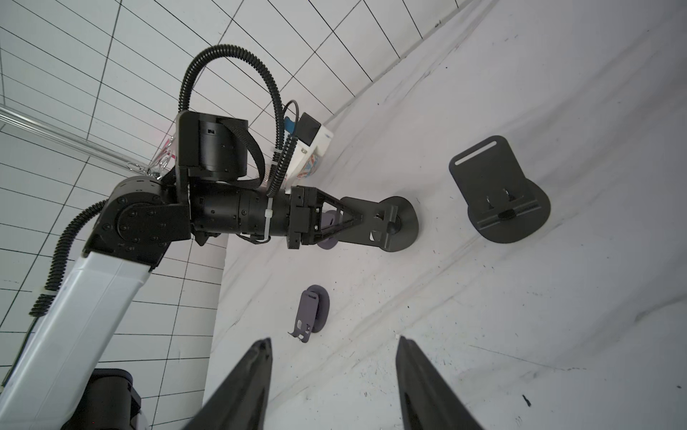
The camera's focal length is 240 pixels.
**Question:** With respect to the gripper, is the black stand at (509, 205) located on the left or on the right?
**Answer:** That's right.

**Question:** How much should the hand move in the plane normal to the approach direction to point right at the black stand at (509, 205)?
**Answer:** It's 19.0cm right and 2.0cm down in the gripper's frame.

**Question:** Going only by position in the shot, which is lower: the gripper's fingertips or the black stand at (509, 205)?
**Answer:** In the shot, the gripper's fingertips appear lower than the black stand at (509, 205).

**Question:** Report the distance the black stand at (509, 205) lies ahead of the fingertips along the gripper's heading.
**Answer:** 17.8cm in the pointing direction.

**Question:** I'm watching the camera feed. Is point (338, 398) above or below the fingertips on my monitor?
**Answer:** Point (338, 398) appears below the fingertips in the camera image.

